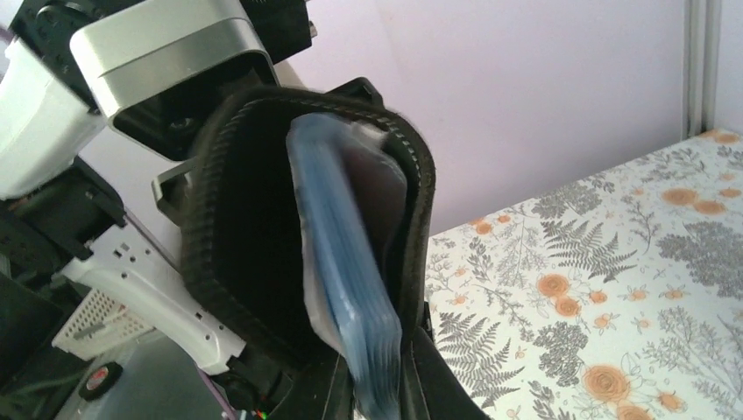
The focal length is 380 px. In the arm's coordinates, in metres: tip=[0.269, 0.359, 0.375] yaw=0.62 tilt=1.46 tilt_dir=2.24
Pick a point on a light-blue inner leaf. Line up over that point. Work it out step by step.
Light-blue inner leaf: pixel (342, 262)
Spot straight below the gripper: (380, 346)
Error right in the image: about 0.002 m
Error up in the image: about -0.002 m
Image right, in the arm's axes = (cos(yaw), sin(yaw)) = (cos(0.62), sin(0.62)) = (0.814, 0.581)
Image up, in the arm's axes = (-sin(yaw), cos(yaw)) = (-0.581, 0.814)
Move = error right * image right + error up * image up = 0.002 * (0.814, 0.581) + (-0.002) * (-0.581, 0.814) = (0.003, 0.000) m
New position = tip + move = (0.269, 0.359) + (0.003, 0.000) = (0.272, 0.359) m
Length of the move = sqrt(0.003^2 + 0.000^2) = 0.003 m
Lined up before the move (within 0.02 m)? 0.003 < 0.02, so yes
